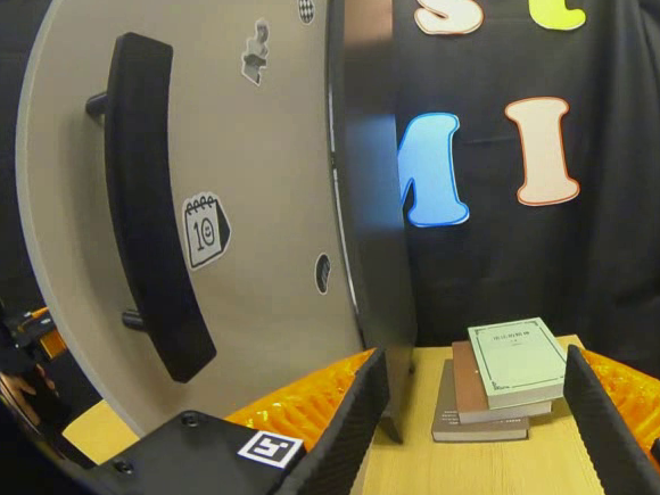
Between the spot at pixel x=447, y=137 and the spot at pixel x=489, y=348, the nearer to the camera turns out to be the spot at pixel x=489, y=348.
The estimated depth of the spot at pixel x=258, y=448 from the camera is 0.082 m.
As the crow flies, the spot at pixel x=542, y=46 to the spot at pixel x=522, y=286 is 0.696 m.
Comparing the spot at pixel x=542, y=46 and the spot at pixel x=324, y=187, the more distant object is the spot at pixel x=542, y=46.
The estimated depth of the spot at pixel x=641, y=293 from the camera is 0.620 m.
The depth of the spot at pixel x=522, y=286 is 0.786 m.
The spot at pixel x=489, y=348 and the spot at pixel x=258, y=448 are 0.643 m apart.
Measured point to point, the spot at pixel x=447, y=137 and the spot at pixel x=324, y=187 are 0.522 m apart.
